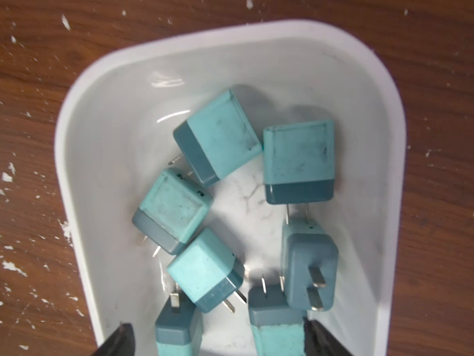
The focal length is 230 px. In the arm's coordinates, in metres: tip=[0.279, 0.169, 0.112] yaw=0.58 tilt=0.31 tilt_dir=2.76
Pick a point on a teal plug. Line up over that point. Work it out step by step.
Teal plug: pixel (206, 269)
Spot straight below the gripper: (225, 260)
Offset right in the picture ≈ -0.012 m
Offset up in the picture ≈ -0.006 m
Picture right, in the arm's axes = (cos(yaw), sin(yaw)) = (cos(0.58), sin(0.58)) = (0.836, 0.548)
Picture up, in the arm's axes = (-sin(yaw), cos(yaw)) = (-0.548, 0.836)
Move = offset right * picture right + offset up * picture up = -0.012 * (0.836, 0.548) + (-0.006) * (-0.548, 0.836) = (-0.007, -0.012) m
Target = tip + move = (0.279, 0.169) + (-0.007, -0.012) = (0.272, 0.157) m
Distance to move = sqrt((-0.007)^2 + (-0.012)^2) = 0.014 m
Already lined up (within 0.02 m)? 0.014 < 0.02, so yes
